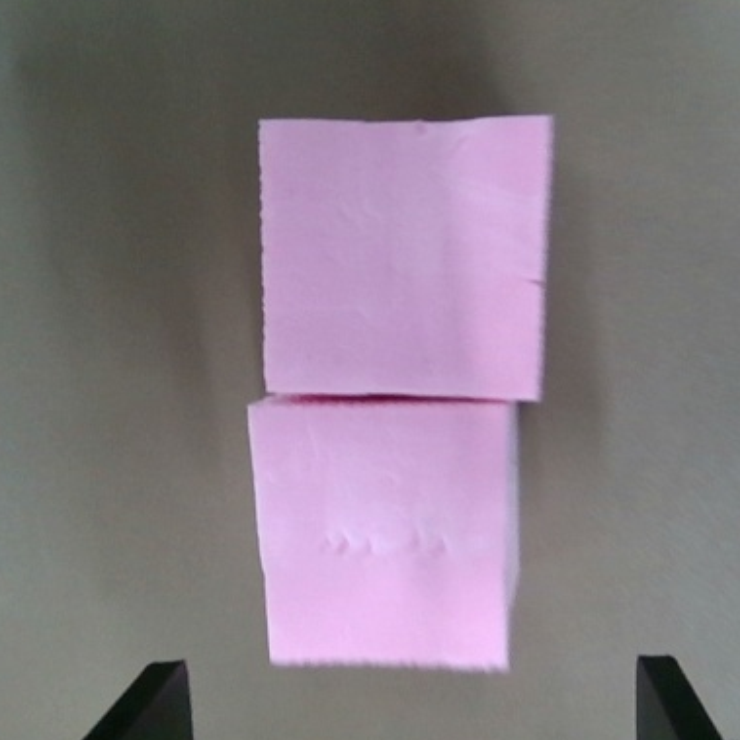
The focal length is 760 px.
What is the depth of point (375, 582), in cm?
17.1
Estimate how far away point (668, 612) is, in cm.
23.2
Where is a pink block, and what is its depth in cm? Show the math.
Position in the image: (405, 227)
Opposite edges: (264, 257), (543, 257)
Size in the image = 543 - 264 = 279 px
True size ≈ 5.8 cm
Distance from the camera = focal length · true size / size in the image = 760 · 5.8 / 279 = 15.8 cm
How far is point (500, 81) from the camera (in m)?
0.21
